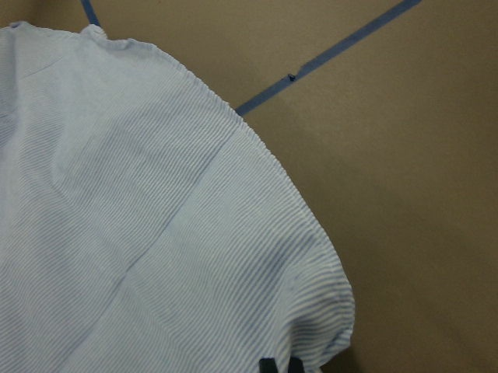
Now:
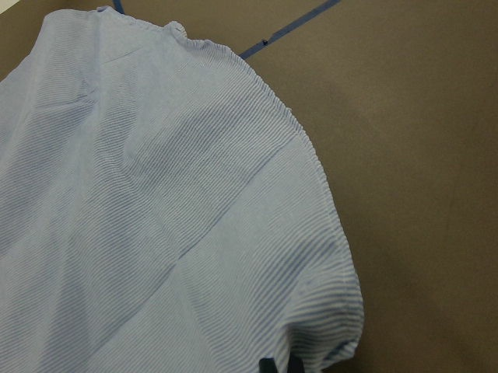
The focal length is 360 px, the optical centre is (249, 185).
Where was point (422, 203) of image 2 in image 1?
out of view
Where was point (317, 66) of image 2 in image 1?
[369, 111]
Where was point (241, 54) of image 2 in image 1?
[264, 94]
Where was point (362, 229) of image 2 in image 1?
[472, 349]
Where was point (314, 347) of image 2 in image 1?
moved
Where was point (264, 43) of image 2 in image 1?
[291, 78]
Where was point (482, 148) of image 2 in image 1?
out of view
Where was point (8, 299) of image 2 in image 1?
out of view
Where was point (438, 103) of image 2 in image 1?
out of view
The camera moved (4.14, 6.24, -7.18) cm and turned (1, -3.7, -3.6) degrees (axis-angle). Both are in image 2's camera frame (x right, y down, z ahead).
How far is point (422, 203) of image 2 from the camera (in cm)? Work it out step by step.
Same point in image 1: out of view, so can't triangulate
Depth ≈ 23.7 cm
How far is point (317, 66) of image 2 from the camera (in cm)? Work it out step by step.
Same point in image 1: (369, 111)
Lens distortion: small
With the camera's turn undone = (369, 111) rotated by (-1, 3.7, 3.6) degrees = (399, 124)
Shift in x = 399 - 317 = 82 px
Pixels from centre = 399 - 249 = 150 px
Depth = (focal length × move right - pixels from centre × move ahead) / shift = (360 × 4.14 - 150 × (-7.18)) / 82 = (1490.4 - (-1077)) / 82 = 2567.4 / 82 = 31.3 cm
